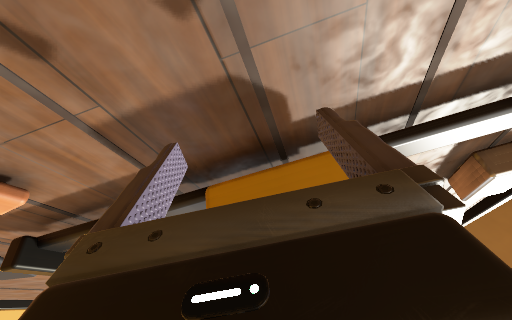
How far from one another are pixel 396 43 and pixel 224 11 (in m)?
0.168

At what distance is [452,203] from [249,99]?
209 mm

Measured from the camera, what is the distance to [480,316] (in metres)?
0.036

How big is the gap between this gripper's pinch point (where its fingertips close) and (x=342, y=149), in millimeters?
79

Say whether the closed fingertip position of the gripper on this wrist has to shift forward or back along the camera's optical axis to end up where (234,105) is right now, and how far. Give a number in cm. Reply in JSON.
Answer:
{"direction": "forward", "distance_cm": 7.0}

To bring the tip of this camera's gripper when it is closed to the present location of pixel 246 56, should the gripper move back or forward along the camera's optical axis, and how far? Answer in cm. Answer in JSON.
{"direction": "forward", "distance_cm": 2.3}

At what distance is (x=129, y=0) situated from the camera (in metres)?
0.161

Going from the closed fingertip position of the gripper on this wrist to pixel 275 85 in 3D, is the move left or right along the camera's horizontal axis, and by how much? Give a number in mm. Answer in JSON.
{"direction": "right", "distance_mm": 26}

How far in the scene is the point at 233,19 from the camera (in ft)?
0.593

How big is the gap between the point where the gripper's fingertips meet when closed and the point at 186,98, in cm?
9.6

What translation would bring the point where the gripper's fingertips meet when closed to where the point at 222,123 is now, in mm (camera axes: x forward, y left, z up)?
(90, 34, 27)

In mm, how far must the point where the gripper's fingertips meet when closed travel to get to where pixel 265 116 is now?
98

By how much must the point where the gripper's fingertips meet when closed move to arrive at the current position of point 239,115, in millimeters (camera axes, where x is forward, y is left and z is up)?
(83, 13, 36)

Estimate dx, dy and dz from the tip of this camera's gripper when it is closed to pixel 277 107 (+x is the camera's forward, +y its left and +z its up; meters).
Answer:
(0.083, -0.031, 0.045)

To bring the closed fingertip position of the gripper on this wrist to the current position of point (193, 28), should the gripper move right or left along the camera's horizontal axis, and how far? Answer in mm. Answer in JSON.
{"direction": "left", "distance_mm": 44}

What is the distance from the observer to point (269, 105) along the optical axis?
0.261 m

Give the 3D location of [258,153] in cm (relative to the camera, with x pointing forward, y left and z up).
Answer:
(33.7, -0.4, 1.0)

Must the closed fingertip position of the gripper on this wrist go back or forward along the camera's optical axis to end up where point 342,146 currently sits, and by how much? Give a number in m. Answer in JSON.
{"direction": "back", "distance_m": 0.058}

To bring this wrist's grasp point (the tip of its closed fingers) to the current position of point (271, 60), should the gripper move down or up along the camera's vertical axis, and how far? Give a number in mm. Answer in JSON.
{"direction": "up", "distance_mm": 78}

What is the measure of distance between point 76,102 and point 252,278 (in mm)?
255
